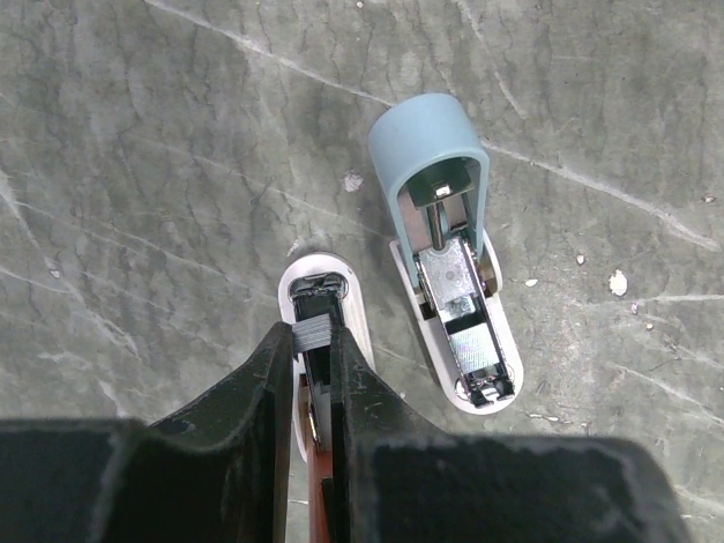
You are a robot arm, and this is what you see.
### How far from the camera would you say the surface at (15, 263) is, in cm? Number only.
17.1

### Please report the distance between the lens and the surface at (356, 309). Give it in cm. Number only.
16.6

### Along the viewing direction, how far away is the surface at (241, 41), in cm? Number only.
16.0

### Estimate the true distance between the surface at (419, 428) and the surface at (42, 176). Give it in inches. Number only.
6.3

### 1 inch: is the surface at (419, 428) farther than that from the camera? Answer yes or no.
Yes

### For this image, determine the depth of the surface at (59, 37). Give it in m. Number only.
0.160

